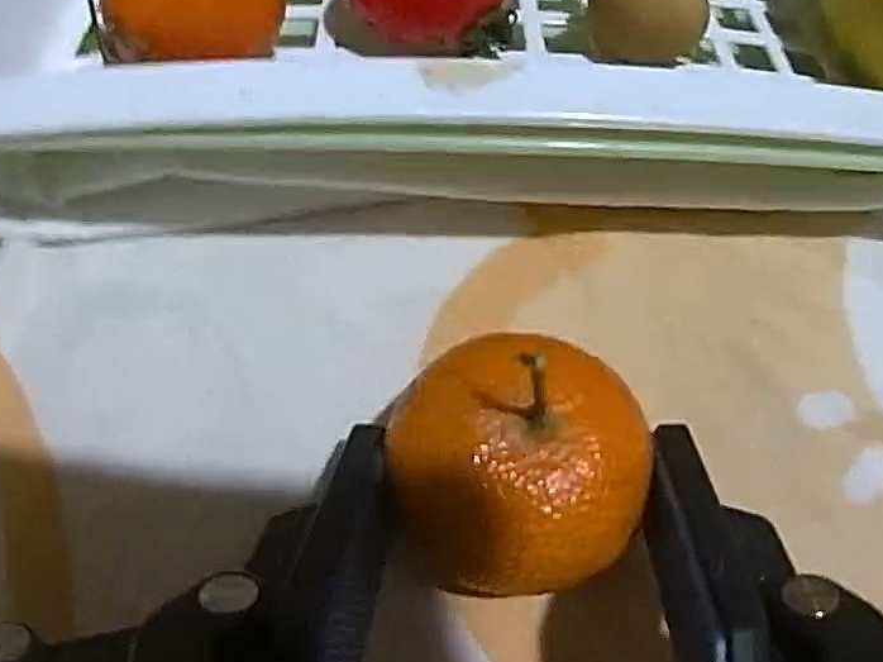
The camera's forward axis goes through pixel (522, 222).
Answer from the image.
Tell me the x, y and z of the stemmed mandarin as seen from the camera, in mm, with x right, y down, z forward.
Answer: [1, 31, 98]
